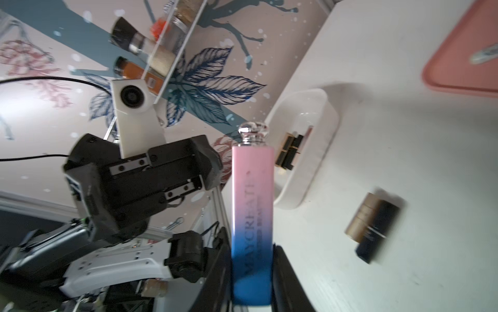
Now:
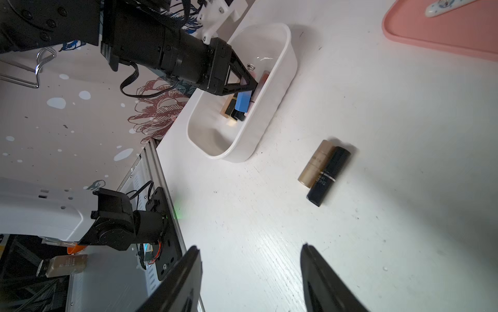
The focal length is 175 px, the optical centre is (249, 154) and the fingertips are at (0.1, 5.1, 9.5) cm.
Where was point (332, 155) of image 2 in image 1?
[379, 209]
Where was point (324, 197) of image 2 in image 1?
[374, 254]
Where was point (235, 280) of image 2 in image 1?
out of view
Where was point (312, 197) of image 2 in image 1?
[360, 253]
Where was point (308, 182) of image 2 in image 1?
[356, 236]
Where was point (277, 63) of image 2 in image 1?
[317, 122]
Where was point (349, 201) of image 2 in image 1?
[405, 262]
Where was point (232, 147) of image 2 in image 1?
[281, 196]
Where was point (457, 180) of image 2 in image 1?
out of view
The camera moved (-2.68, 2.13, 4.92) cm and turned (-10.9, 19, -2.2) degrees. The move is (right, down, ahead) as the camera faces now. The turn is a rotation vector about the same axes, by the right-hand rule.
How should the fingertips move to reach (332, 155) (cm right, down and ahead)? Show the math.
Match in image 1: (379, 209)
Lens distortion: small
Corrected for the turn = (379, 209) rotated by (10.9, -19, 2.2) degrees = (300, 171)
Parallax in x = 300 - 332 = -32 px
Pixels from centre = 300 - 249 = 51 px
Depth = (focal length * move right - pixels from centre * move ahead) / parallax = (175 * (-2.68) - 51 * 4.92) / (-32) = (-469 - 250.92) / (-32) = -719.92 / (-32) = 22.5 cm
Right of the camera = (x - centre x) * depth / focal length = (332 - 249) * 22.5 / 175 = 10.7 cm
Down from the camera = (y - centre y) * depth / focal length = (155 - 154) * 22.5 / 175 = 0.1 cm
From the fingertips = (right, down, depth) - fingertips = (10.7, 0.1, 22.5) - (0.1, 5.1, 9.5) = (10.6, -5.0, 13.0) cm
Between the fingers? no
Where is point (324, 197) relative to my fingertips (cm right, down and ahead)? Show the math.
Match in image 1: (374, 254)
Lens distortion: small
Corrected for the turn = (374, 254) rotated by (10.9, -19, 2.2) degrees = (293, 206)
Parallax in x = 293 - 324 = -31 px
Pixels from centre = 293 - 249 = 44 px
Depth = (focal length * move right - pixels from centre * move ahead) / parallax = (175 * (-2.68) - 44 * 4.92) / (-31) = (-469 - 216.48) / (-31) = -685.48 / (-31) = 22.1 cm
Right of the camera ≈ 9.4 cm
Down from the camera ≈ 5.1 cm
From the fingertips = (right, down, depth) - fingertips = (9.4, 5.1, 22.1) - (0.1, 5.1, 9.5) = (9.3, 0.0, 12.6) cm
Between the fingers? no
